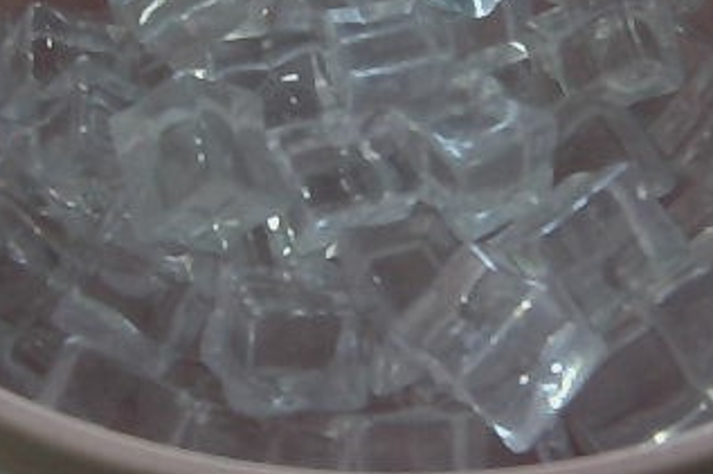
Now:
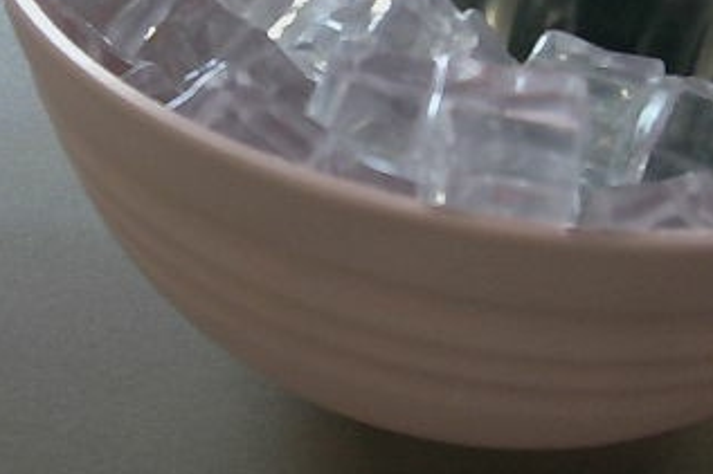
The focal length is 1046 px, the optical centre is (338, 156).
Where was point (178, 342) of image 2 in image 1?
hidden
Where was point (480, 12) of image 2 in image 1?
moved
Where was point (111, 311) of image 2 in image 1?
out of view
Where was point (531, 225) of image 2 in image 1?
moved
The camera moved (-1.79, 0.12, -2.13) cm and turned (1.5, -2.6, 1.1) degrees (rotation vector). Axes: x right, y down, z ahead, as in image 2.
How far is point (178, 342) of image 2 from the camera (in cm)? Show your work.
In image 1: hidden, so can't triangulate
Depth ≈ 25.9 cm
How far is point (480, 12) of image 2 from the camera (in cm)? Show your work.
In image 1: it moved, so can't triangulate
Depth ≈ 23.3 cm
